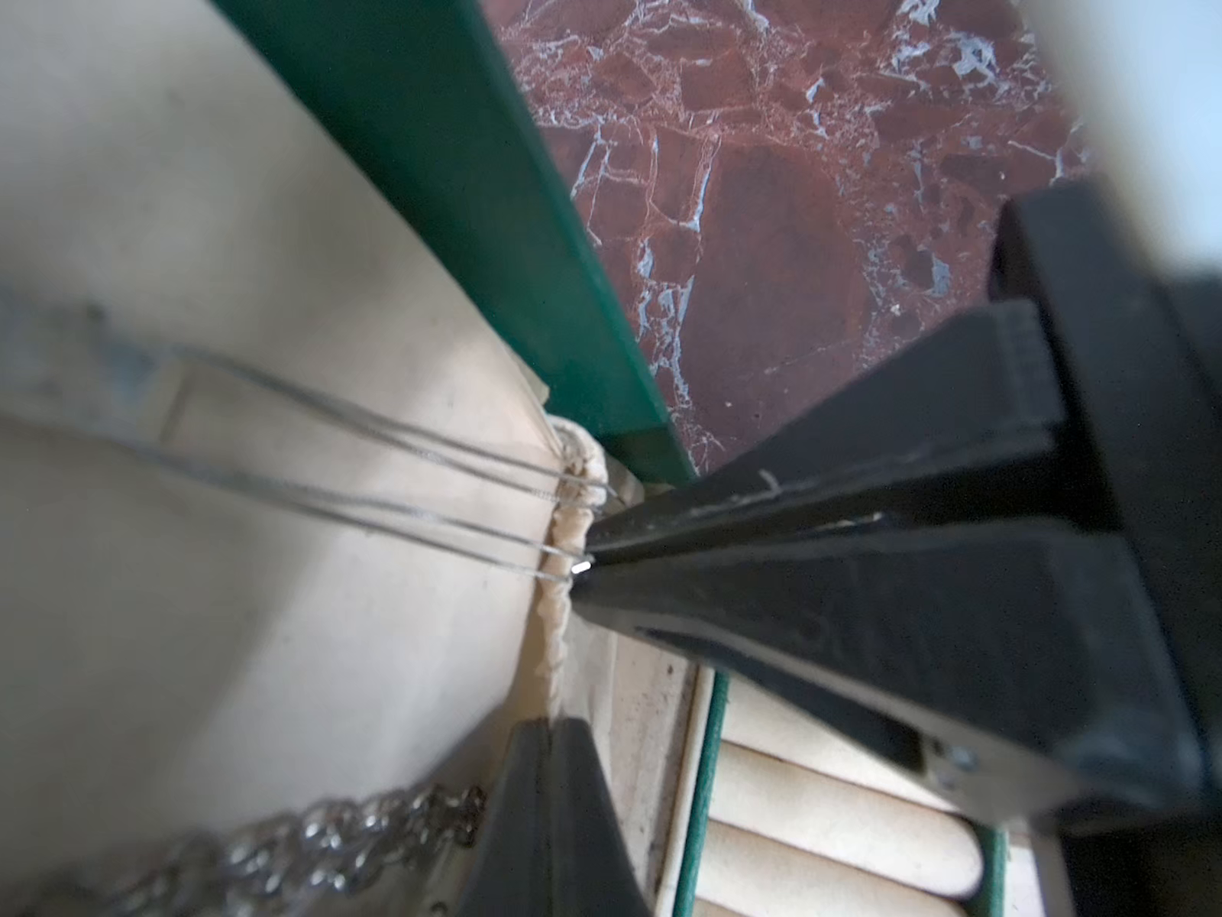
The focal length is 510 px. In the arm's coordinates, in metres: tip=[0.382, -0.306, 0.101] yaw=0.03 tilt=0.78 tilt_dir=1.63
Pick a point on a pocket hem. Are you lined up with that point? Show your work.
Pocket hem: pixel (564, 628)
Where the gripper would land if it went straight down: (557, 692)
Error right in the image ≈ 0.003 m
Error up in the image ≈ 0.019 m
Image right, in the arm's axes = (cos(yaw), sin(yaw)) = (cos(0.03), sin(0.03)) = (1.000, 0.030)
Image up, in the arm's axes = (-sin(yaw), cos(yaw)) = (-0.030, 1.000)
Move = error right × image right + error up × image up = 0.003 × (1.000, 0.030) + 0.019 × (-0.030, 1.000) = (0.002, 0.019) m
Goal = tip + move = (0.382, -0.306) + (0.002, 0.019) = (0.384, -0.287) m
Length of the move = √(0.002² + 0.019²) = 0.019 m
Lined up (within 0.02 m)? 0.019 < 0.02, so yes
